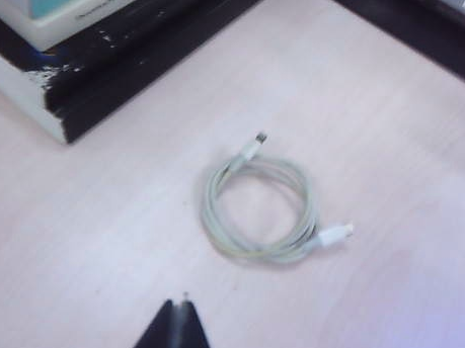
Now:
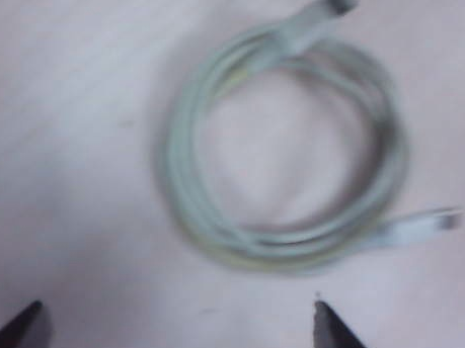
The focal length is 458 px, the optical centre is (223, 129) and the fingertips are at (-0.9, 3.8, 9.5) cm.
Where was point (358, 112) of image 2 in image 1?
[292, 189]
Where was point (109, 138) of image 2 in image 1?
[178, 209]
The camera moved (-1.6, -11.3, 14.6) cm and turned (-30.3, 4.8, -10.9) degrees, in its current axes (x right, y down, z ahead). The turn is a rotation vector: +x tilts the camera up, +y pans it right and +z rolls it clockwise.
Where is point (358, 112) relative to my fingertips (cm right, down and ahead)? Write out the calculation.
In image 1: (292, 189)
Lens distortion: small
With the camera's turn undone = (292, 189) rotated by (30.3, -4.8, 10.9) degrees = (267, -52)
Shift in y = -52 - 112 = -164 px
Pixels from centre = -52 - 129 = -181 px
Depth = (focal length · move down - pixels from centre · move ahead) / shift = (458 · (-11.3) - (-181) · 14.6) / (-164) = (-5175.4 - (-2642.6)) / (-164) = -2532.8 / (-164) = 15.4 cm
Right of the camera = (x - centre x) · depth / focal length = (358 - 223) · 15.4 / 458 = 4.5 cm
Down from the camera = (y - centre y) · depth / focal length = (112 - 129) · 15.4 / 458 = -0.6 cm
Offset = (right, down, depth) - fingertips = (4.5, -0.6, 15.4) - (-0.9, 3.8, 9.5) = (5.4, -4.4, 5.9) cm
Between the fingers? no
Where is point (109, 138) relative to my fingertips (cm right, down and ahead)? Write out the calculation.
In image 1: (178, 209)
Lens distortion: small
With the camera's turn undone = (178, 209) rotated by (30.3, -4.8, 10.9) degrees = (144, -56)
Shift in y = -56 - 138 = -194 px
Pixels from centre = -56 - 129 = -185 px
Depth = (focal length · move down - pixels from centre · move ahead) / shift = (458 · (-11.3) - (-185) · 14.6) / (-194) = (-5175.4 - (-2701)) / (-194) = -2474.4 / (-194) = 12.8 cm
Right of the camera = (x - centre x) · depth / focal length = (109 - 223) · 12.8 / 458 = -3.2 cm
Down from the camera = (y - centre y) · depth / focal length = (138 - 129) · 12.8 / 458 = 0.3 cm
Offset = (right, down, depth) - fingertips = (-3.2, 0.3, 12.8) - (-0.9, 3.8, 9.5) = (-2.3, -3.5, 3.3) cm
Between the fingers? no
